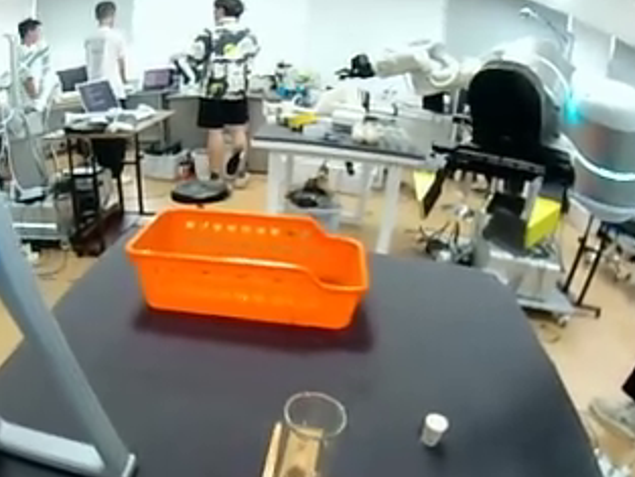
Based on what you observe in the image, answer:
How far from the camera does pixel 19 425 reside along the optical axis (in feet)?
1.032

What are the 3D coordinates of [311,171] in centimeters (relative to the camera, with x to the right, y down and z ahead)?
(-4.1, -55.1, 350.7)

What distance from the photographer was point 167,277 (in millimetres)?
493

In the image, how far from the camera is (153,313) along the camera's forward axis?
51.3 centimetres

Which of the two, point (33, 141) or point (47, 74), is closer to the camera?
point (33, 141)

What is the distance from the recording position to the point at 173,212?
60.0cm

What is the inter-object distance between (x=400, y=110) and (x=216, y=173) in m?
2.291

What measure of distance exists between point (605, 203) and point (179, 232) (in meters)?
0.580

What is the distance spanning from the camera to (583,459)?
0.364 m

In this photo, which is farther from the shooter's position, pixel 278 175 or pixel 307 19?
pixel 307 19

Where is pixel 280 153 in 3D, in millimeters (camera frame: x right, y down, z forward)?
(-137, -343, 1699)

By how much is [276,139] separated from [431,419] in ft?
4.819

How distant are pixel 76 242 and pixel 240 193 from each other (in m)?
1.420

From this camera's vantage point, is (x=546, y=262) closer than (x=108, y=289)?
No

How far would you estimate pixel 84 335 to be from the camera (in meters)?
0.456

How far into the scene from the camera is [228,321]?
0.515 metres

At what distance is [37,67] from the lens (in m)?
2.627

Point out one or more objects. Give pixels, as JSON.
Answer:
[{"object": "tube", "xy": [299, 471]}]
